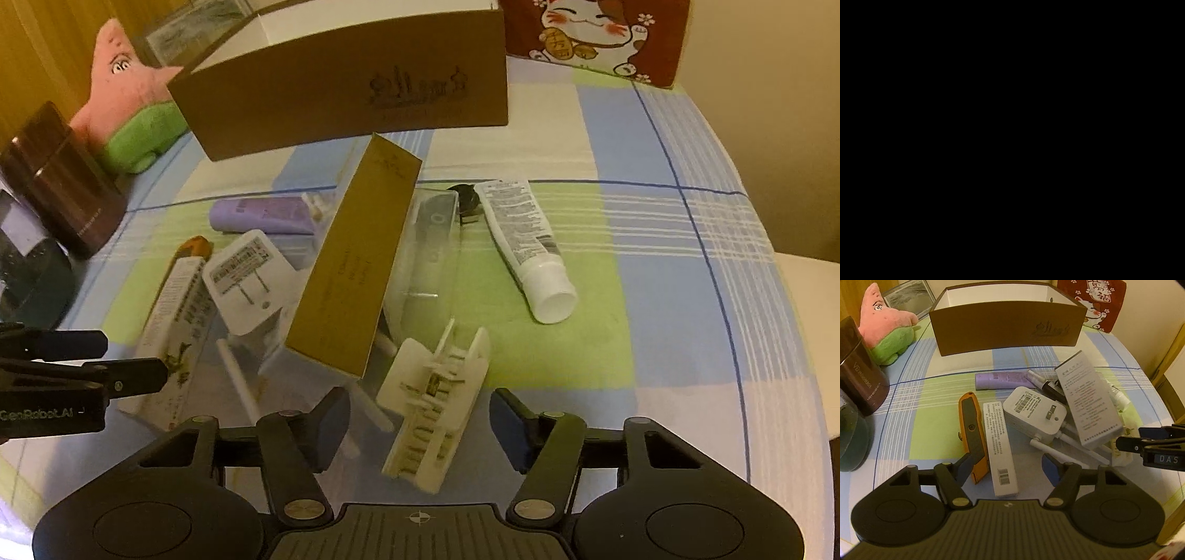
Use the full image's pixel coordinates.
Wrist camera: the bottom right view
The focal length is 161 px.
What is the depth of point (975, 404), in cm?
24.4
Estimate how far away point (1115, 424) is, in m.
0.158
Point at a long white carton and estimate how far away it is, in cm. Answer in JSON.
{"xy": [1000, 446], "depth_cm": 18.6}
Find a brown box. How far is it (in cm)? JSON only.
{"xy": [1006, 331], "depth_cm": 31.1}
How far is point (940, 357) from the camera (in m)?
0.333
